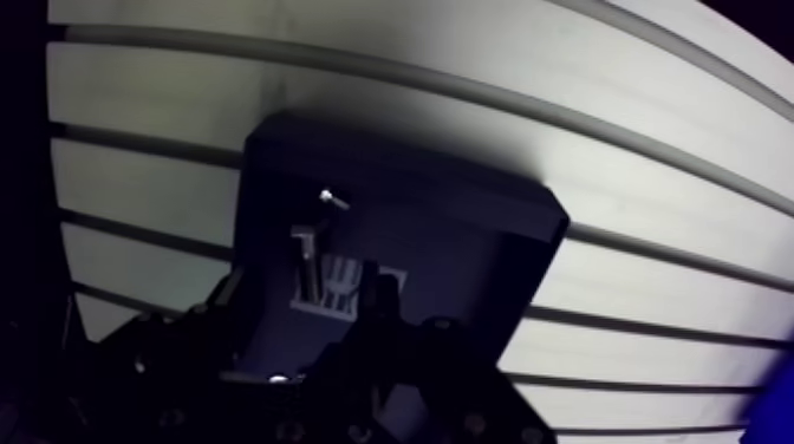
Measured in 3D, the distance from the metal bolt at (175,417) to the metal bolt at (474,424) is 6.3 centimetres.
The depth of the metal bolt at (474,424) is 9.0 centimetres.
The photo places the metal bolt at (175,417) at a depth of 8.0 centimetres.
